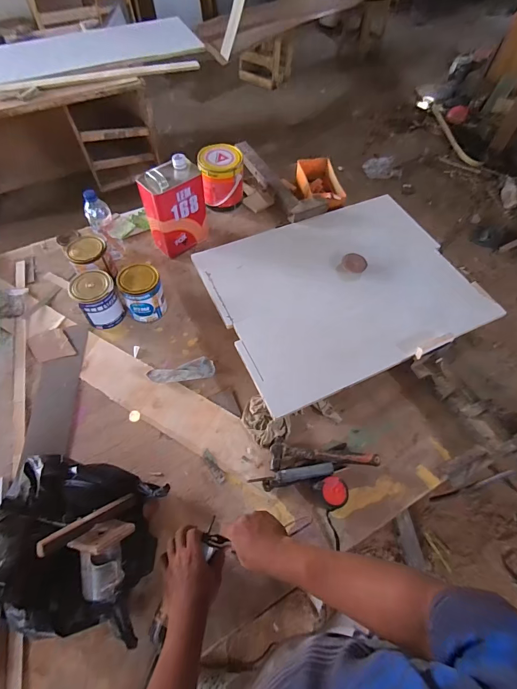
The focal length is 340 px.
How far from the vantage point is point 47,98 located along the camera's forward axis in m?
1.791

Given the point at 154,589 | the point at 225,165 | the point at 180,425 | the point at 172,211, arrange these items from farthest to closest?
the point at 225,165 > the point at 172,211 > the point at 180,425 > the point at 154,589

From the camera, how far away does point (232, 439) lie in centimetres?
82.6

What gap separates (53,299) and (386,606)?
3.483 ft

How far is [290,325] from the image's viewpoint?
0.903m

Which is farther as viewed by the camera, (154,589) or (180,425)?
(180,425)

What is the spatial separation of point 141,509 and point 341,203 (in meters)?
1.093

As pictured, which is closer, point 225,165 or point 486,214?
point 225,165

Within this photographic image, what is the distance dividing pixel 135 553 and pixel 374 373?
667 millimetres

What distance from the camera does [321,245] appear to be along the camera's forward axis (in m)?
1.032

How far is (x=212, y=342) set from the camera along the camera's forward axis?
964 millimetres

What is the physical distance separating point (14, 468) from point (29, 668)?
0.361m

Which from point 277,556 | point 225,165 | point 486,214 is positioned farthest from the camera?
point 486,214

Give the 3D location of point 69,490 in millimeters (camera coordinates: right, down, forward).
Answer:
(-381, 294, 693)

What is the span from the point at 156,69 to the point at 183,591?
2434mm

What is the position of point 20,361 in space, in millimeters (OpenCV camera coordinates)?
(-624, 45, 899)

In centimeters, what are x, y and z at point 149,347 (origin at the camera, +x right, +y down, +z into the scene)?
(-30.3, 1.0, 95.3)

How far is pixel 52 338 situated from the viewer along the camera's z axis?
0.942 m

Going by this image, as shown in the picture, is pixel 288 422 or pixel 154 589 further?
pixel 288 422

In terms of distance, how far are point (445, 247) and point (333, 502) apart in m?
2.158

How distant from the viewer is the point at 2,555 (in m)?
0.597

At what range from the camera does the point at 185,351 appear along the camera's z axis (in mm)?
958

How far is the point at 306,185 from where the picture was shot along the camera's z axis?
123.6 cm
